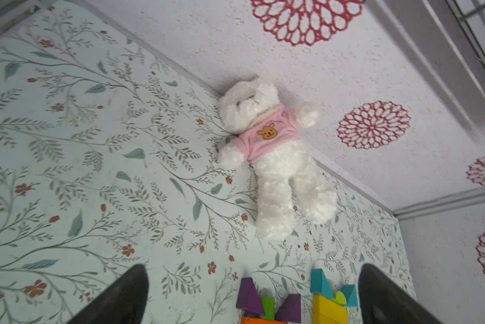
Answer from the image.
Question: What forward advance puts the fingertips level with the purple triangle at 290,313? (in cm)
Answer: 16 cm

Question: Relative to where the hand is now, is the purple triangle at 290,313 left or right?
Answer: right

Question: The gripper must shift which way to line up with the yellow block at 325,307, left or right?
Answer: right

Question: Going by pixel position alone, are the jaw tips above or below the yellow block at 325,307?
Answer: above

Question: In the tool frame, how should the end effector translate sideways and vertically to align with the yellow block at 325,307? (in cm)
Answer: right: 13 cm and down: 36 cm

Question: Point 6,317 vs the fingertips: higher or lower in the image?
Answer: lower

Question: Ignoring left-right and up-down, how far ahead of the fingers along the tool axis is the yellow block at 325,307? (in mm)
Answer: 192 mm

